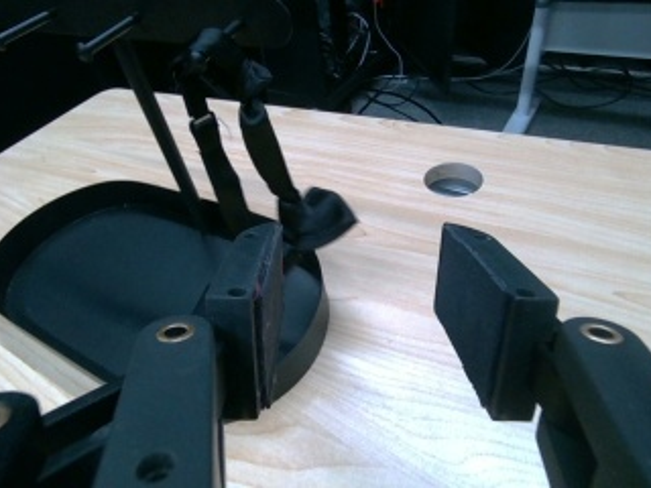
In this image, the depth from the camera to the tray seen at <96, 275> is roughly 0.362 metres.
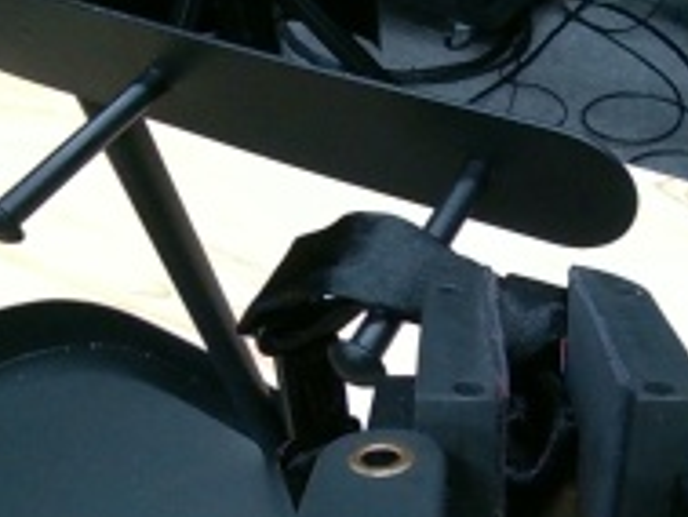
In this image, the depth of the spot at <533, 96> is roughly 1.547 metres.
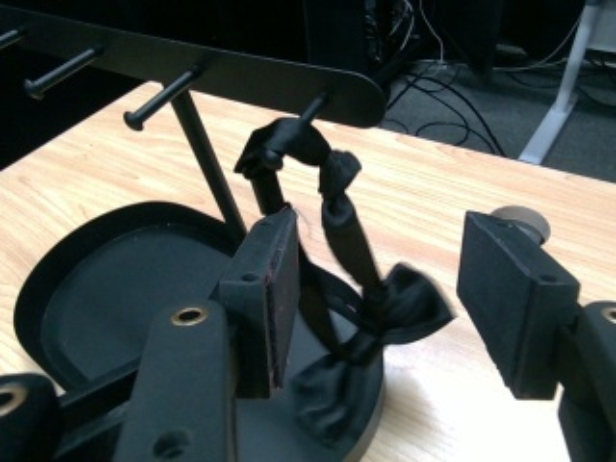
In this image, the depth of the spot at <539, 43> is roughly 1.619 metres.
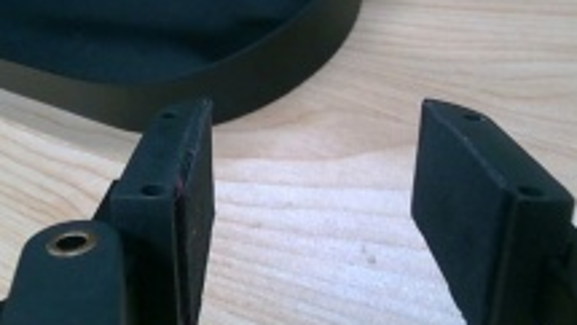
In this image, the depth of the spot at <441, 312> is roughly 0.167 metres.
